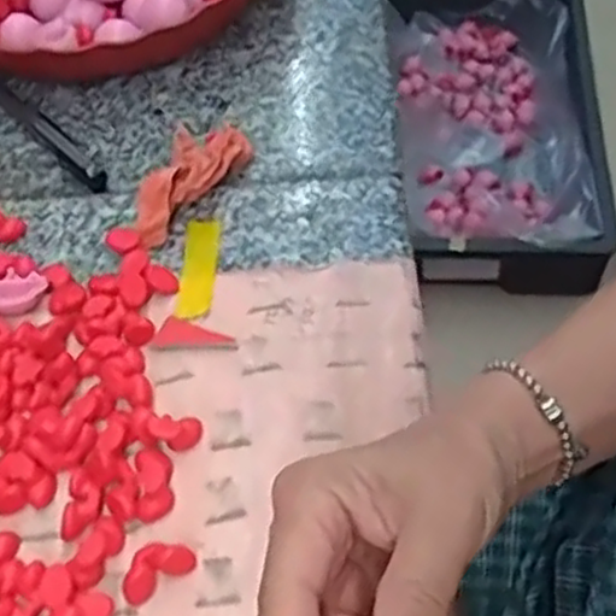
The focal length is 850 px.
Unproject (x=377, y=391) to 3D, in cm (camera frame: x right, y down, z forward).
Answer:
(3.2, 3.9, 39.5)

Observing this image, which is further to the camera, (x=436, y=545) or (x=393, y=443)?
(x=393, y=443)

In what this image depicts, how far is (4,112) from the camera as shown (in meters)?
0.522

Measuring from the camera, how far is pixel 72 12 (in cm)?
52.2

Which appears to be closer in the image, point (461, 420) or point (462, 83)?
point (461, 420)

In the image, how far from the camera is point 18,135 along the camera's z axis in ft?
1.682

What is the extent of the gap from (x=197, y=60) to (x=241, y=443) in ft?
0.872

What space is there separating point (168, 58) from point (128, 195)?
103mm

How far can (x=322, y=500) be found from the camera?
0.924ft

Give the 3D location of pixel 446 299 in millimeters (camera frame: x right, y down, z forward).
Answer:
(207, -12, 1277)

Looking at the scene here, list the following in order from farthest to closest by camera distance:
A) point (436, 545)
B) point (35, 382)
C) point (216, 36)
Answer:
1. point (216, 36)
2. point (35, 382)
3. point (436, 545)

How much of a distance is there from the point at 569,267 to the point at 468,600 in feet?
2.817

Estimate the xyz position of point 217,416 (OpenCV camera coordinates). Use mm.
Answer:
(-41, 50, 389)

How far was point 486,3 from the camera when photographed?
5.067 feet

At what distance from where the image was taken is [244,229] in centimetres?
45.3

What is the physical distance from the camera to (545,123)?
1431mm

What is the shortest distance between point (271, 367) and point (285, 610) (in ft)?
0.527

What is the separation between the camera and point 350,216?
0.452 meters

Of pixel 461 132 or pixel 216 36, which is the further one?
pixel 461 132

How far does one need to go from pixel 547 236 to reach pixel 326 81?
2.388 feet

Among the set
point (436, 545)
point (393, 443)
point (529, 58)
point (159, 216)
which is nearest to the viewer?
point (436, 545)

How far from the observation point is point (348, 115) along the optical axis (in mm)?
505

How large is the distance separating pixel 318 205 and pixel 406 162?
1.049 m
